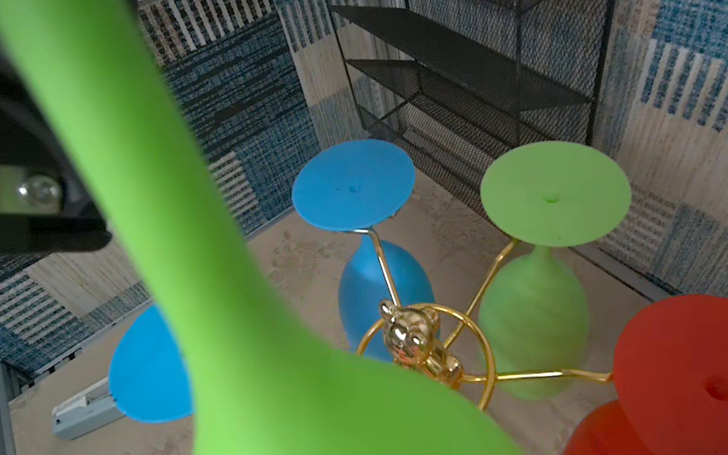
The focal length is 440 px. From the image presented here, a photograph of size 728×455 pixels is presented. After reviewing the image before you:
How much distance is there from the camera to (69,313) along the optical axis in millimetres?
691

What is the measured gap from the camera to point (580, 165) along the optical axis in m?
0.24

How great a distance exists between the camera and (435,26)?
0.60 m

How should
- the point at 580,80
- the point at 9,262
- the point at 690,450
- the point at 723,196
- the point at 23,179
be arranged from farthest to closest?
the point at 9,262
the point at 580,80
the point at 723,196
the point at 690,450
the point at 23,179

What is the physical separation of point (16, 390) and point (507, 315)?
71.5cm

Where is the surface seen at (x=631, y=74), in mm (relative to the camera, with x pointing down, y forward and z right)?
(-147, 453, 280)

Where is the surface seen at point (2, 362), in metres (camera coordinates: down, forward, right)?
(0.189, 0.667, -0.529)

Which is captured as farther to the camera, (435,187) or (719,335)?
(435,187)

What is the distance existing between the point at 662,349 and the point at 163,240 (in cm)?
18.7

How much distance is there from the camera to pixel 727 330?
160 mm

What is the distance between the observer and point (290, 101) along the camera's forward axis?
29.26 inches

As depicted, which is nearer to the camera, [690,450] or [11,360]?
[690,450]

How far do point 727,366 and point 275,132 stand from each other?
68.8cm

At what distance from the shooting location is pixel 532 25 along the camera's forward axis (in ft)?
1.74

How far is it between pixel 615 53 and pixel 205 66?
517 mm

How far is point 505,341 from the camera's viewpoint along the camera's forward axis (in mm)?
294

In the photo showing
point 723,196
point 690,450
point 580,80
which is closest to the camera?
point 690,450

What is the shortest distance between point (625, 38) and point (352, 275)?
36.5 cm

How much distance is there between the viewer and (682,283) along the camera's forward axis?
503mm

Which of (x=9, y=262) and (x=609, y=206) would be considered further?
(x=9, y=262)

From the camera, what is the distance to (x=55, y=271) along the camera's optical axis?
656mm

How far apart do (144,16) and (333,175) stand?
44.3 centimetres

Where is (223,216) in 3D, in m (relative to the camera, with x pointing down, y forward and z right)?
(-0.001, 0.050, -0.015)
